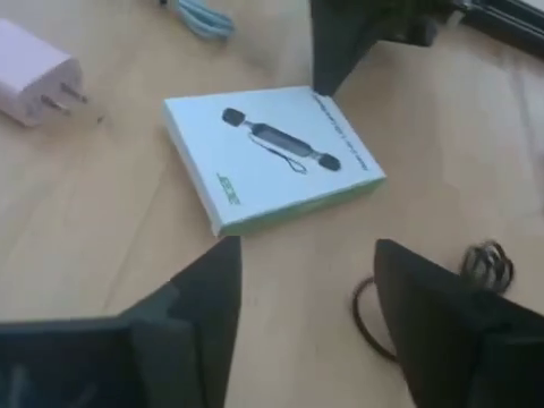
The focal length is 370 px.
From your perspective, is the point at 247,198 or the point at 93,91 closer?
the point at 247,198

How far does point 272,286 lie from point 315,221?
0.163 feet

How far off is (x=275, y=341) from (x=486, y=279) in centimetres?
14.3

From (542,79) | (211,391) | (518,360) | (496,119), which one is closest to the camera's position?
(518,360)

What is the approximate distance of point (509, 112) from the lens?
349mm

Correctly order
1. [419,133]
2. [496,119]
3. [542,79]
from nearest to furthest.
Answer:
[419,133], [496,119], [542,79]

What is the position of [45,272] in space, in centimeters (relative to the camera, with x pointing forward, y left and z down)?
(16.3, 10.0, 3.0)

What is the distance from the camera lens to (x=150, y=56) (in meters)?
0.244

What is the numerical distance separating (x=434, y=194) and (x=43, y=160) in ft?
0.805

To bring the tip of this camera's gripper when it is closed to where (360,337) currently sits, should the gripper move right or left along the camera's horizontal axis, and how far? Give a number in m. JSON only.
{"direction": "right", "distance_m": 0.035}

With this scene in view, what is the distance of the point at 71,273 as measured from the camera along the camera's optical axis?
16.6 centimetres

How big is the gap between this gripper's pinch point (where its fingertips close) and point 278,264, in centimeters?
9.2

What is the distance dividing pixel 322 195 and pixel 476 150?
6.93 inches

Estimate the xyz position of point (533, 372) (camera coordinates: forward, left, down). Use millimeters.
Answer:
(48, -35, 22)

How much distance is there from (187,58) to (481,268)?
0.778 ft

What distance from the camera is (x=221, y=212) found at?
183 mm

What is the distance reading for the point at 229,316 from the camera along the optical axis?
0.089m

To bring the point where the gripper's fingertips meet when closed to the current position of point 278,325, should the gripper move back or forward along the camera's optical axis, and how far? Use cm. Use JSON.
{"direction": "forward", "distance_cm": 7.4}

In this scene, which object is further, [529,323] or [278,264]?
[278,264]

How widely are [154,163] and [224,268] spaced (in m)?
0.138

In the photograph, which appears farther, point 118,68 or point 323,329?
point 118,68

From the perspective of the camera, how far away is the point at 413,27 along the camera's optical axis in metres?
0.284

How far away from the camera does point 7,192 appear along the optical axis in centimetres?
17.5

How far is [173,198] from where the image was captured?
0.199 m

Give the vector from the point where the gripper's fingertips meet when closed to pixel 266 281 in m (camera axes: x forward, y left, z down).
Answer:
(0.084, 0.015, 0.022)

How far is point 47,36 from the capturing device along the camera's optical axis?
22.6 centimetres

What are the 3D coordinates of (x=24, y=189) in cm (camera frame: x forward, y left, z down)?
(17.8, 11.9, -0.7)
